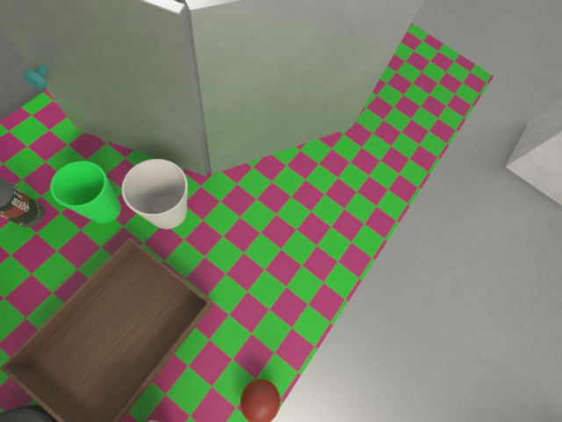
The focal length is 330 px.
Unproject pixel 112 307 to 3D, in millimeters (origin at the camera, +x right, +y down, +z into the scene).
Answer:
(-258, 148, 501)

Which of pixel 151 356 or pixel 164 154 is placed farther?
pixel 164 154

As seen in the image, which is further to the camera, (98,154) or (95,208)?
(98,154)

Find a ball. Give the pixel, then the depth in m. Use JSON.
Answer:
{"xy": [260, 401], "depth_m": 0.436}

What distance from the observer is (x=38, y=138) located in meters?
0.585

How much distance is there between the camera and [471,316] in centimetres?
132.3

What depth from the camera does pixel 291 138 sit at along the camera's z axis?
0.615 metres

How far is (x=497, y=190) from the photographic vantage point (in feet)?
5.135

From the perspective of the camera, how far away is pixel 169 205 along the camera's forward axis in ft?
1.870

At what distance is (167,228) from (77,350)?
216mm

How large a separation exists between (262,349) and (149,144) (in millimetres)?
386

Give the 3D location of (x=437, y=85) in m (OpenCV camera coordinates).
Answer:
(0.368, -0.294, 0.766)

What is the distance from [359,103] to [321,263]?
0.303m

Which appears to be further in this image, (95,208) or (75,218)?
(75,218)

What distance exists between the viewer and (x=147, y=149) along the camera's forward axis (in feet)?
1.899

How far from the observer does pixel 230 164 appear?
23.76 inches

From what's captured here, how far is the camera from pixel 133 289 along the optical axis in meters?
0.514

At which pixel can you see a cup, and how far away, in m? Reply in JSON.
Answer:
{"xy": [85, 188], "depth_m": 0.522}

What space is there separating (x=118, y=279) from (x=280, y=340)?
0.900 ft
